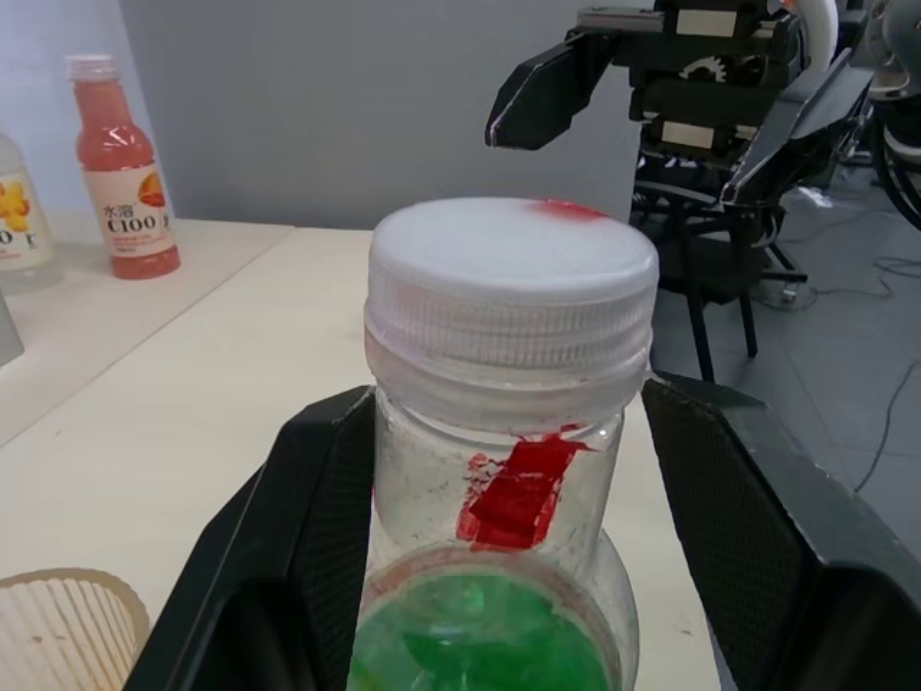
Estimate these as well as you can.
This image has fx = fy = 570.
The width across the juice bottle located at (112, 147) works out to 6.1 cm.
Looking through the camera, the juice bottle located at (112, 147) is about 50.0 cm away.
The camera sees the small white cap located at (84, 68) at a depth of 47.5 cm.
